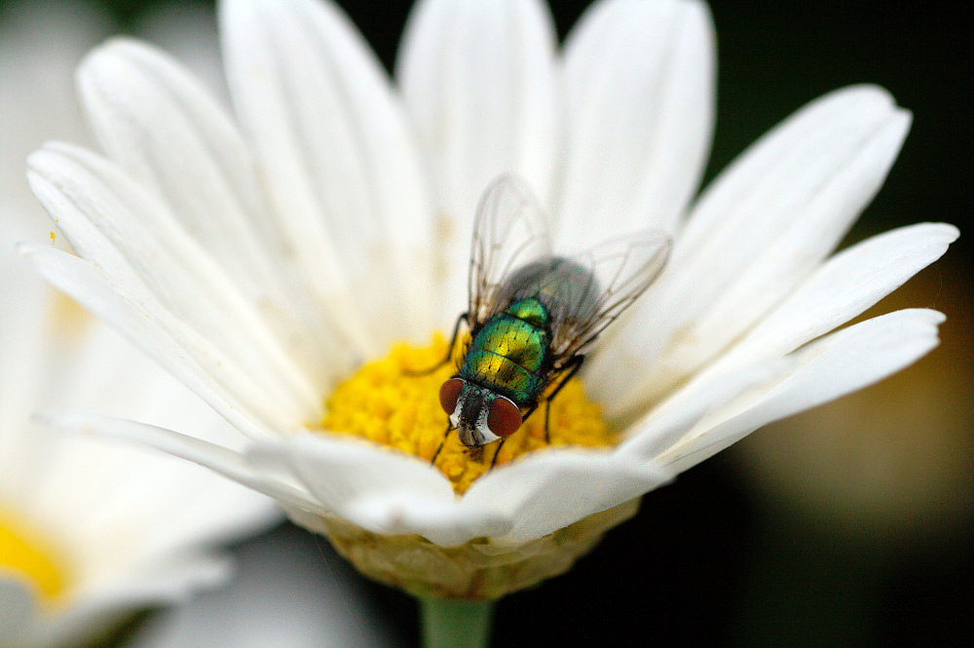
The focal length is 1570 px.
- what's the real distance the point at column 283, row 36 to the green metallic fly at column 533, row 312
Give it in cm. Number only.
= 1.5
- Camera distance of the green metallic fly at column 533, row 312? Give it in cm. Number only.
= 5.8
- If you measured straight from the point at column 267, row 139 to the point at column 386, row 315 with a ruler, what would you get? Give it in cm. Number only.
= 0.9
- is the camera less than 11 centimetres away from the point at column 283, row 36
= yes
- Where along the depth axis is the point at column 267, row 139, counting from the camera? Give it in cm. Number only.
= 6.0
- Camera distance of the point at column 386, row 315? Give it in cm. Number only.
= 6.5
